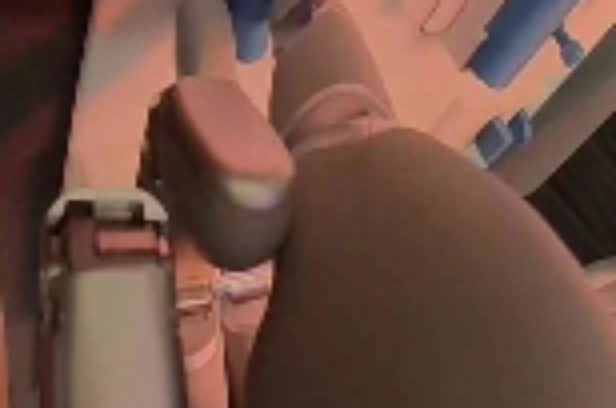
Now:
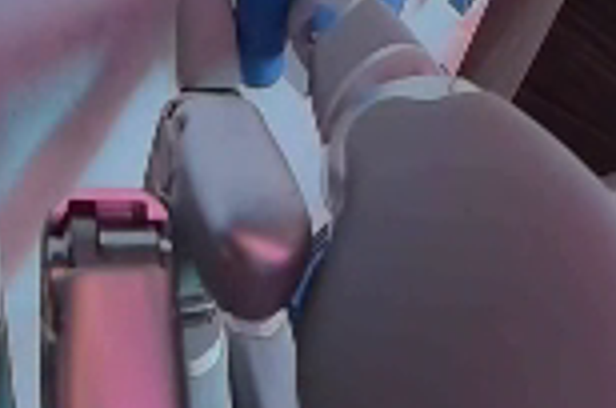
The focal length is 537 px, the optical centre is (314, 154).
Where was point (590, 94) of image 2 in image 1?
[604, 212]
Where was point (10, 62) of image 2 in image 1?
out of view
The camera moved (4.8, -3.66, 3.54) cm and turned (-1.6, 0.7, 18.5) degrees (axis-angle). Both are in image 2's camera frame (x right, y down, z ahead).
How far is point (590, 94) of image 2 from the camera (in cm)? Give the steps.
Match in image 1: (604, 212)
Lens distortion: too large to triangulate
Depth ≈ 157.3 cm
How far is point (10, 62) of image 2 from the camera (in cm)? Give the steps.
Match in image 1: out of view, so can't triangulate
Depth ≈ 10.6 cm
